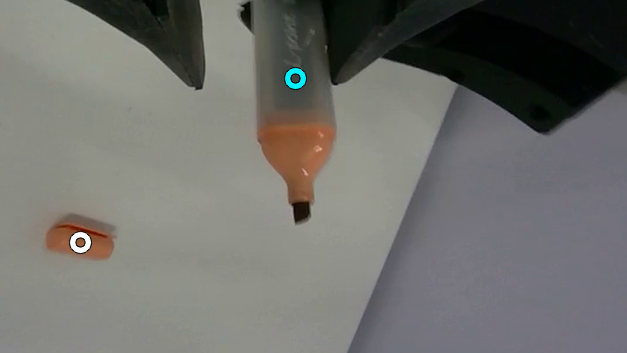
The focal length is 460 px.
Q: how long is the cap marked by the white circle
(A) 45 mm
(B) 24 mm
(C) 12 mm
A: A
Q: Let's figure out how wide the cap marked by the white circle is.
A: 19 mm
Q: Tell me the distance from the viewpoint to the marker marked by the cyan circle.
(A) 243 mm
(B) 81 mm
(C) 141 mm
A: C
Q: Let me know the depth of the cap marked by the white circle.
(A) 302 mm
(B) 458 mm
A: A
